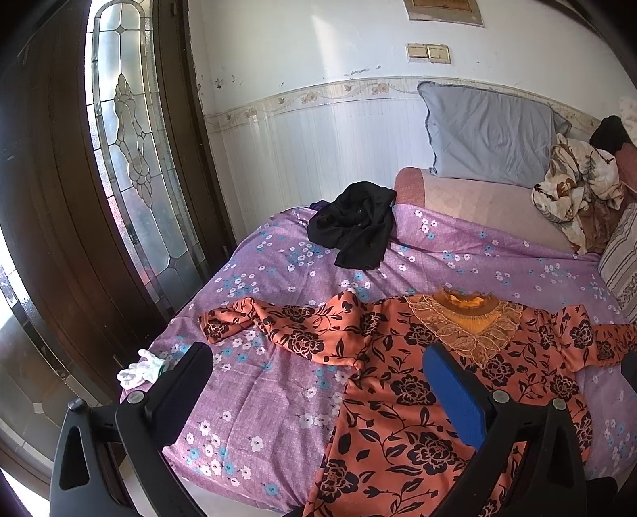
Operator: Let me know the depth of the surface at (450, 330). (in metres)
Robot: 0.430 metres
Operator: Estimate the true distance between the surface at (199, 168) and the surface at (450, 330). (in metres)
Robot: 1.152 metres
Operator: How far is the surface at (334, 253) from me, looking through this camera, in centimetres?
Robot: 73.9 centimetres
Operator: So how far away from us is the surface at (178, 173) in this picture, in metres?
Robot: 0.901 metres
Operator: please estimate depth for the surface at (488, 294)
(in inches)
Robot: 18.8 inches
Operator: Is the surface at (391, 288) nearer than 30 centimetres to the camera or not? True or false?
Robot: false
